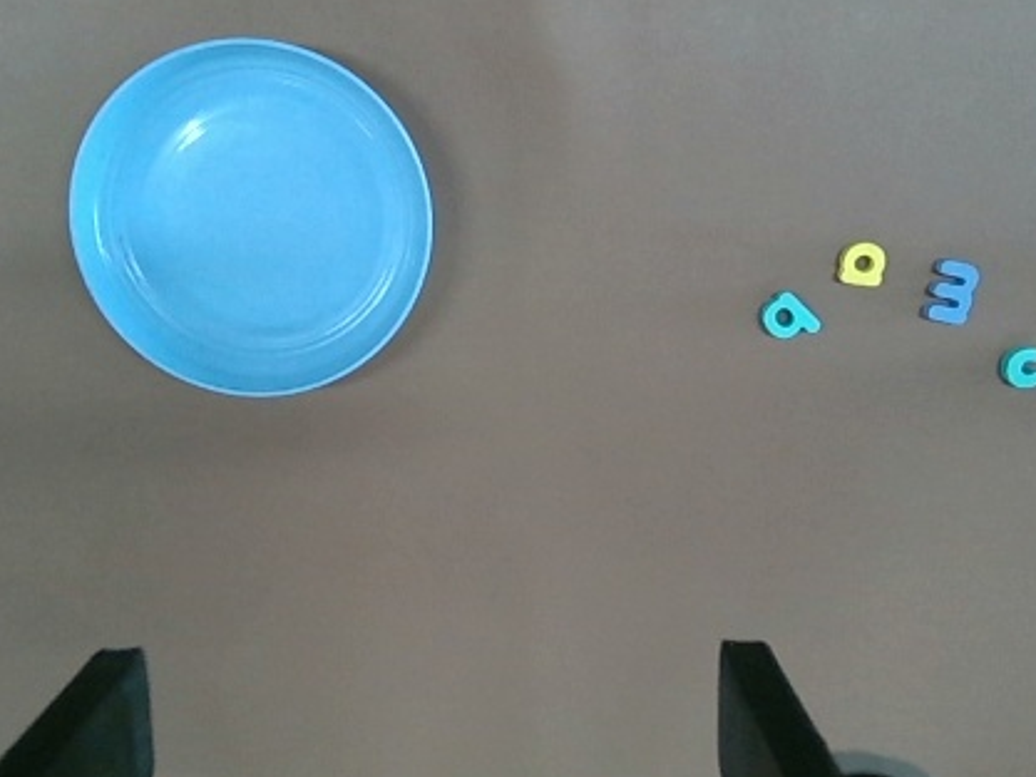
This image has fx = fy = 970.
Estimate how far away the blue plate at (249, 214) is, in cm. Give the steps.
Actual size ≈ 19.9 cm
Edge pixels: (70, 218), (433, 218)
Apparent size = 433 - 70 = 363 px
Distance = focal length × actual size / apparent size = 970 × 19.9 / 363 = 53.2 cm
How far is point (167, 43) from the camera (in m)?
0.529
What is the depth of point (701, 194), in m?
0.552
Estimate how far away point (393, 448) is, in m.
0.583
